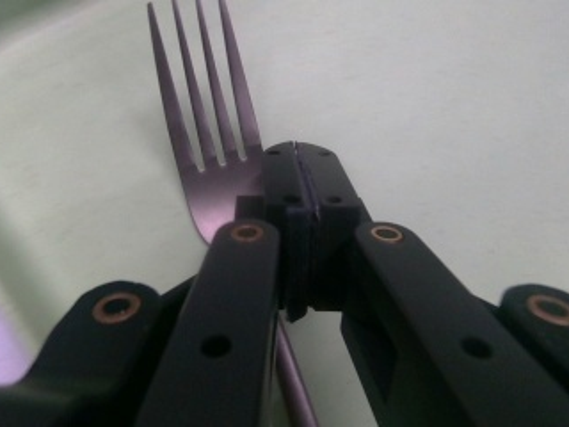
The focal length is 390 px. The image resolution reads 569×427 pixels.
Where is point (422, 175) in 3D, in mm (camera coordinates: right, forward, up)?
(41, 117, 11)

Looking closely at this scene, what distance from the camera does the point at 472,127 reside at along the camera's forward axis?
12.2 centimetres

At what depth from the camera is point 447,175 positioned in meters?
0.118

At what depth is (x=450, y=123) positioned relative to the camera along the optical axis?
0.120 metres

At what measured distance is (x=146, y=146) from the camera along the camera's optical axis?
101mm

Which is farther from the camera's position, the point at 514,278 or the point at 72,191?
the point at 514,278

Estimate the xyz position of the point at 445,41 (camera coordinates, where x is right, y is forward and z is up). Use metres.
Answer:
(0.050, 0.123, 0.054)

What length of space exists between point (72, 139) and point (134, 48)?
30 millimetres

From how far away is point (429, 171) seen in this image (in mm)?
117

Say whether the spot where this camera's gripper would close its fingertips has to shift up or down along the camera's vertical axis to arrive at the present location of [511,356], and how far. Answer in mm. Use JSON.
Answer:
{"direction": "down", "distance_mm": 22}

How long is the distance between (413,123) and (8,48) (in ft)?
0.373

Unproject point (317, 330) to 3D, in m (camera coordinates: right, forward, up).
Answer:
(0.009, 0.105, -0.032)

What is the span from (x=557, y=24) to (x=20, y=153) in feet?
0.557

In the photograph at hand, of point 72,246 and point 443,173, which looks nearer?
point 72,246

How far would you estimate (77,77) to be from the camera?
0.327ft

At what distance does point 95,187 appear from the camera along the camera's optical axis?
0.321ft

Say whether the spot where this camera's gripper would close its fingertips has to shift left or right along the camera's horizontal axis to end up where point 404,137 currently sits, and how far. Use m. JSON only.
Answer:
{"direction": "right", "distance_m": 0.035}

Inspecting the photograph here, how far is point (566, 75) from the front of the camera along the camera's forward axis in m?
0.131

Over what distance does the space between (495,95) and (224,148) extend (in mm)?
88

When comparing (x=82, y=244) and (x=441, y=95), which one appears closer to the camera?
(x=82, y=244)

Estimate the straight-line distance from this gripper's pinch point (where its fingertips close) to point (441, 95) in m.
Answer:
0.059

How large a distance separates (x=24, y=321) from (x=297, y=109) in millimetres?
87

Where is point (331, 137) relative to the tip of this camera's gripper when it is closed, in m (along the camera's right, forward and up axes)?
(0.013, 0.004, 0.017)

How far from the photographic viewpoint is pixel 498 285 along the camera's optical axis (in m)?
0.118

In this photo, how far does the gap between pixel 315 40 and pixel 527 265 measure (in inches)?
3.69
